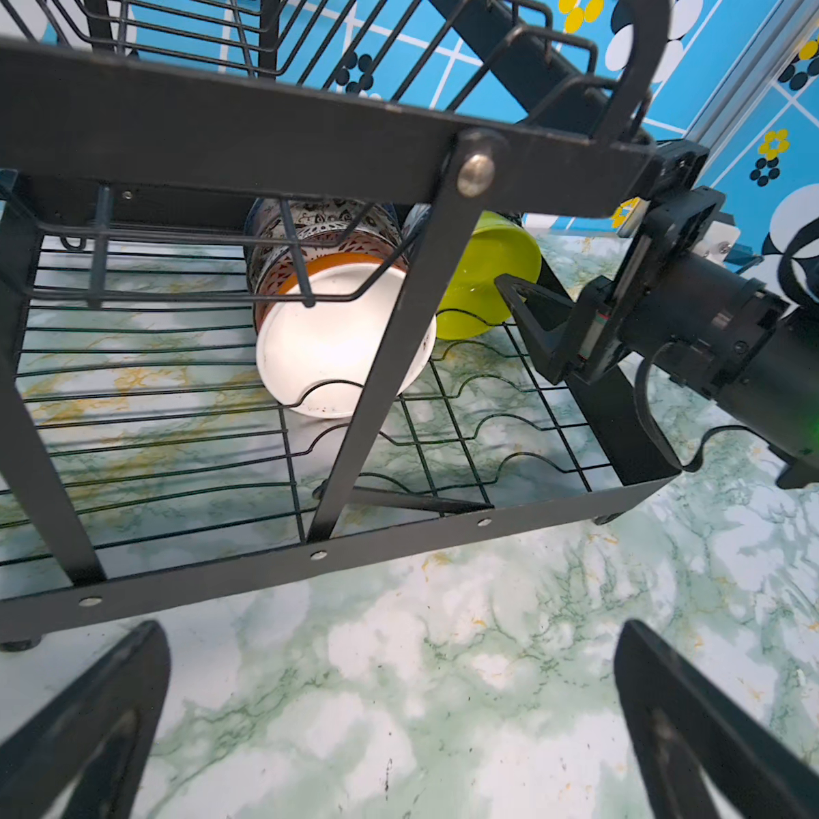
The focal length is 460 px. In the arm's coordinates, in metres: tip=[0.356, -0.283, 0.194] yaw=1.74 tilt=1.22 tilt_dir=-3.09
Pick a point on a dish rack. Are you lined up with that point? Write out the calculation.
Dish rack: pixel (274, 568)
Spot straight below the gripper: (275, 750)
Error right in the image ≈ -0.017 m
Error up in the image ≈ 0.063 m
Image right, in the arm's axes = (cos(yaw), sin(yaw)) = (cos(1.74), sin(1.74)) = (-0.168, 0.986)
Image up, in the arm's axes = (-sin(yaw), cos(yaw)) = (-0.986, -0.168)
Move = error right * image right + error up * image up = -0.017 * (-0.168, 0.986) + 0.063 * (-0.986, -0.168) = (-0.059, -0.027) m
Target = tip + move = (0.356, -0.283) + (-0.059, -0.027) = (0.297, -0.310) m
Length of the move = sqrt((-0.059)^2 + (-0.027)^2) = 0.065 m
Lined up (within 0.02 m)? 0.065 >= 0.02, so no
